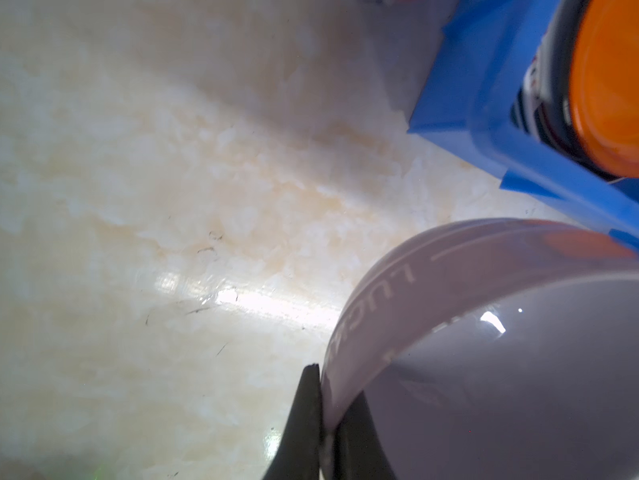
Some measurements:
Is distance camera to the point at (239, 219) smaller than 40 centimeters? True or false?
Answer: True.
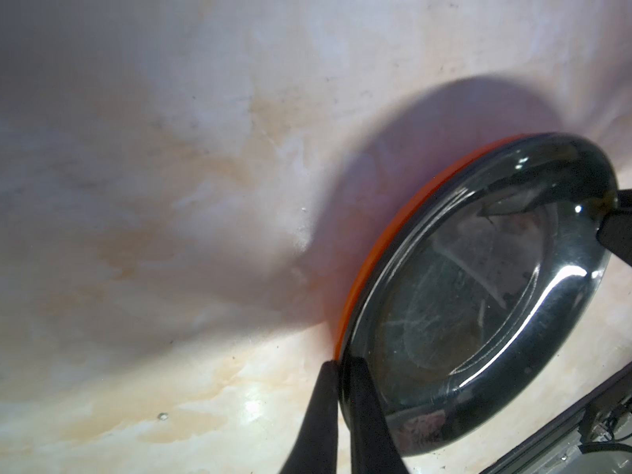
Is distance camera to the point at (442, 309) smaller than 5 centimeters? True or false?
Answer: False.
